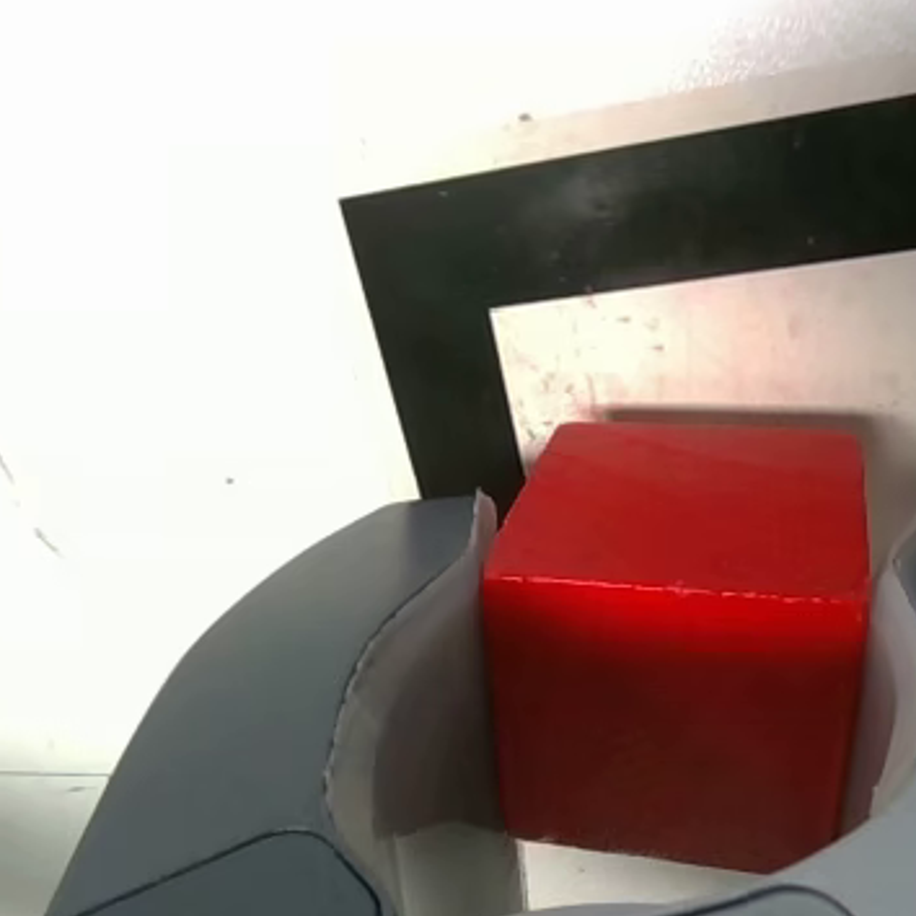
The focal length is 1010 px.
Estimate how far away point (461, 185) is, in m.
0.136
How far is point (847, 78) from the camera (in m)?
0.118
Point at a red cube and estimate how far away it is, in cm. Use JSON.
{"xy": [681, 624], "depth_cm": 10.6}
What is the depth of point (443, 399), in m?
0.155
